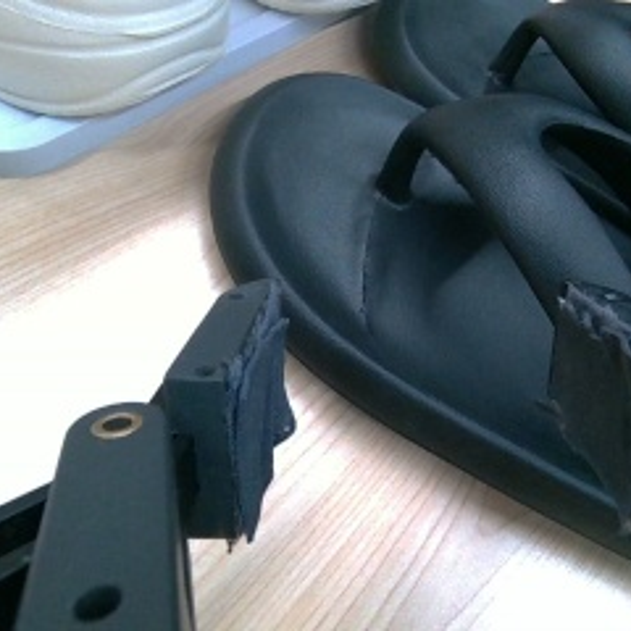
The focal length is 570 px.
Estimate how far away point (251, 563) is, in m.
0.15
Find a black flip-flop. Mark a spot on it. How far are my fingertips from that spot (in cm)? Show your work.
Where the fingertips would meet: at (414, 325), depth ≈ 11.2 cm
Black flip-flop: at (421, 248), depth ≈ 19.0 cm
Ahead = object depth − fingertip depth = 19.0 − 11.2 = 7.8 cm
Right of the fingertips ≈ 1.0 cm
Down from the fingertips ≈ -2.4 cm
Distance = √(ahead² + right² + down²) = √(7.8² + 1.0² + (-2.4)²) = 8.2 cm
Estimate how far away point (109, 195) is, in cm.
18.0
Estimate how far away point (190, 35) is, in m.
0.17
